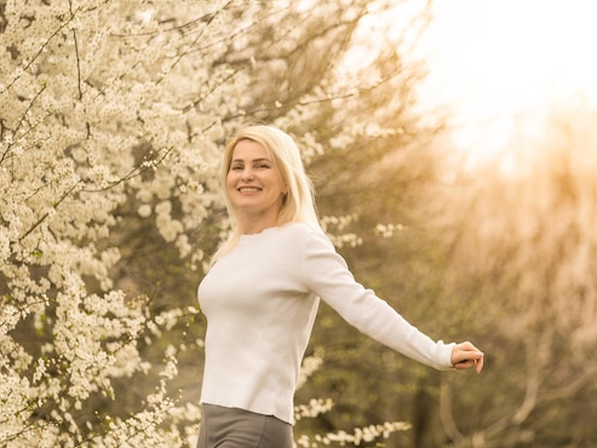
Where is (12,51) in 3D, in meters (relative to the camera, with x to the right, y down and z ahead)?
(-1.49, -0.90, 11.40)

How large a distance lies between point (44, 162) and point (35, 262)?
2.09ft

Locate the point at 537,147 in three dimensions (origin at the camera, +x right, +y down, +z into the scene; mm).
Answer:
(2361, -761, 21604)

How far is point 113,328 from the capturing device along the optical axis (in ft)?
34.3

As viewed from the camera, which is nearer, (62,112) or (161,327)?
(62,112)

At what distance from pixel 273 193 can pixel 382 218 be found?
472 inches

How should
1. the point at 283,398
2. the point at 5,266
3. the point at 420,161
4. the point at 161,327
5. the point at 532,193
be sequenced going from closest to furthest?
the point at 283,398 < the point at 5,266 < the point at 161,327 < the point at 420,161 < the point at 532,193

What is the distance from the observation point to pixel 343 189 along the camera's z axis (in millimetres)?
15966

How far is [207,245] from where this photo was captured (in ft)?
45.1

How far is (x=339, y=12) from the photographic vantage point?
14.3 m

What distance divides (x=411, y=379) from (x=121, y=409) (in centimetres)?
802

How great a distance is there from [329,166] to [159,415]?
730 centimetres

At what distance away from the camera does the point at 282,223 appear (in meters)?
5.75

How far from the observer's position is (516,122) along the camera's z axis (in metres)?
20.6

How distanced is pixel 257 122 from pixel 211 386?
8372 mm

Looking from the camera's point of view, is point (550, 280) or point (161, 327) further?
point (550, 280)

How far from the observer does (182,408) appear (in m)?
11.7

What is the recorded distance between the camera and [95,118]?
1017 centimetres

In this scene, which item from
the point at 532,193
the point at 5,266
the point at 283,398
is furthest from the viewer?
the point at 532,193

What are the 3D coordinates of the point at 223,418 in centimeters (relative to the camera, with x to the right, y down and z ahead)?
(-18, 47, 529)

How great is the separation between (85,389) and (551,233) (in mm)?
12945

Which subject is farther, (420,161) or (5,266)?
(420,161)

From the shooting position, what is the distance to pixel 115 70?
37.2 feet
